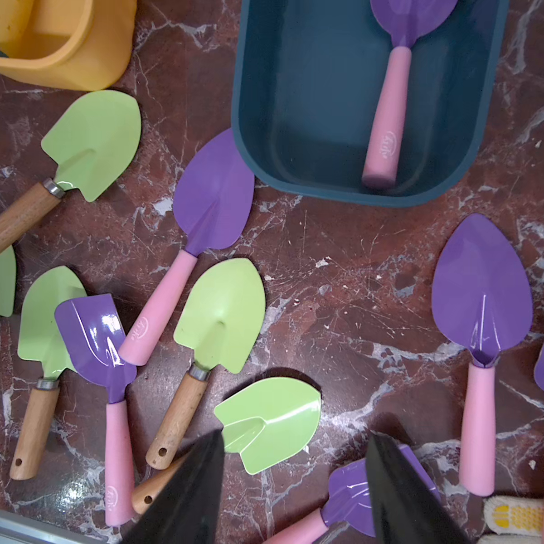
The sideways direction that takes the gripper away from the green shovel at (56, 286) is right.
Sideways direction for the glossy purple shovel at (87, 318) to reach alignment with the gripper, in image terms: right.
